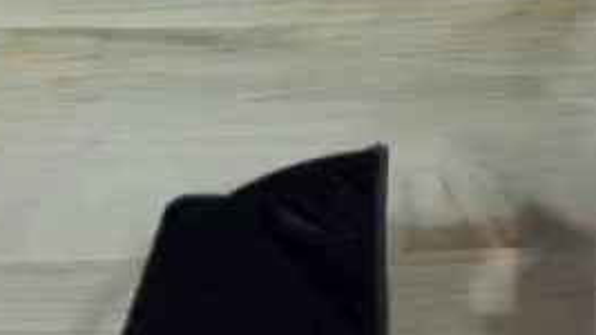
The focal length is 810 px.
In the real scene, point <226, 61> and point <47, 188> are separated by 125 mm, point to point.
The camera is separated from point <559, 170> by 484 mm.
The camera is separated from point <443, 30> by 500 mm.
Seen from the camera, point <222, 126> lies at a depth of 493 mm.
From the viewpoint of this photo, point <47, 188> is 489 mm away.
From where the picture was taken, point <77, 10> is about 507 mm away.
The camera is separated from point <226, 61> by 500 mm.
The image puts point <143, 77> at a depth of 499 mm.
